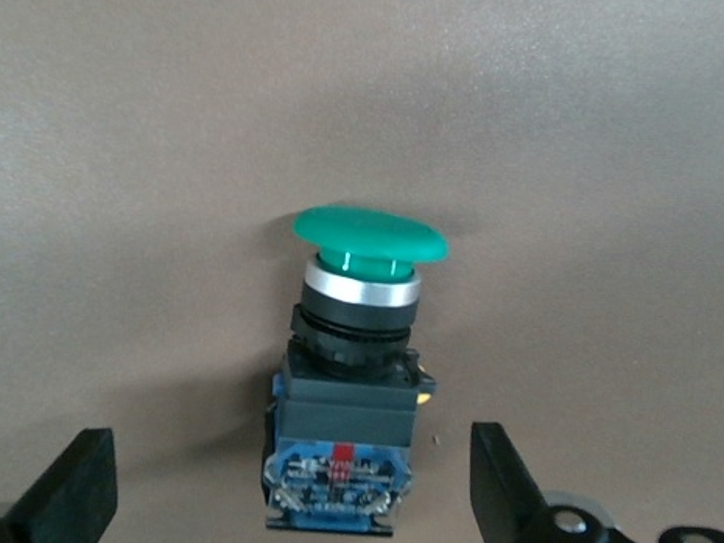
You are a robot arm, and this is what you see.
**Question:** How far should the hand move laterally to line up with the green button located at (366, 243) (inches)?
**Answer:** 0.7 to the right

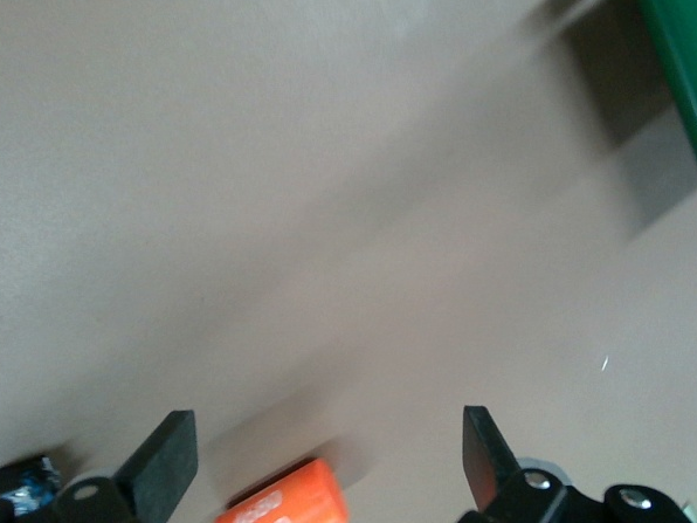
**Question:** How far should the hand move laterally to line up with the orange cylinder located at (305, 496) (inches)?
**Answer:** 1.0 to the left

